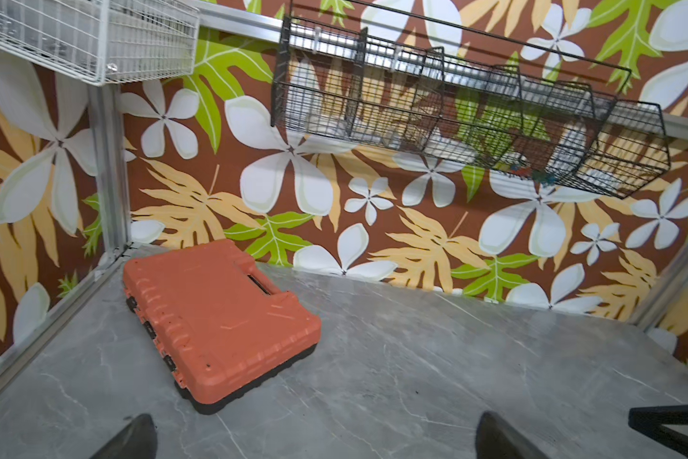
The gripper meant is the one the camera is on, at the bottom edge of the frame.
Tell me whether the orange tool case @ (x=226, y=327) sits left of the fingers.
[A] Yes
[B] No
[A]
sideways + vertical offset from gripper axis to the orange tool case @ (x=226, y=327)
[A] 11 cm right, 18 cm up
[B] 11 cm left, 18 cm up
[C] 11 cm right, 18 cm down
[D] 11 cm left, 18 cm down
[D]
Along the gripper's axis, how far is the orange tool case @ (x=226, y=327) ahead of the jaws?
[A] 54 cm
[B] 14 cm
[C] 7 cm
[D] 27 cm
[D]
